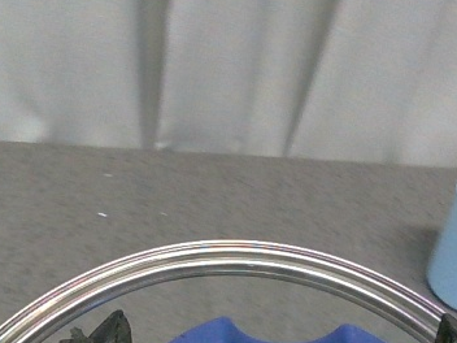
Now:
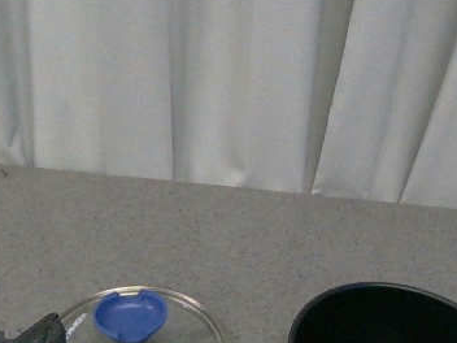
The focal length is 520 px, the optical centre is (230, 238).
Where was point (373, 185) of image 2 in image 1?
[248, 132]
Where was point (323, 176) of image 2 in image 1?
[172, 122]
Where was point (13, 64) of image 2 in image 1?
out of view
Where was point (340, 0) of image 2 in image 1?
out of view
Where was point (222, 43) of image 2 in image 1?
out of view
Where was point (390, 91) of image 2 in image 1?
out of view
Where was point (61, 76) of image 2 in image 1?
out of view
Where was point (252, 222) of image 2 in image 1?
[52, 209]
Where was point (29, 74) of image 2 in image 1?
out of view
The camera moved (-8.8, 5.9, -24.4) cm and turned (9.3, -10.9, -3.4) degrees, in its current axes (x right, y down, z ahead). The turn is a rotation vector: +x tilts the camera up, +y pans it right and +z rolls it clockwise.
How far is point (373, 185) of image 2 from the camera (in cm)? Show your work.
In image 1: (248, 132)
Lens distortion: small
Without the rotation = (248, 132) rotated by (-9.3, 10.9, 3.4) degrees = (352, 221)
Disparity in y = 221 - 185 = 36 px
Pixels from centre = 221 - 238 = -17 px
Depth = (focal length * move down - pixels from centre * move ahead) / disparity = (520 * 5.9 - (-17) * (-24.4)) / 36 = (3068 - 414.8) / 36 = 2653.2 / 36 = 73.7 cm
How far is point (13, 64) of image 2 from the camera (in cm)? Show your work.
In image 1: out of view, so can't triangulate
Depth by eye: about 68.9 cm
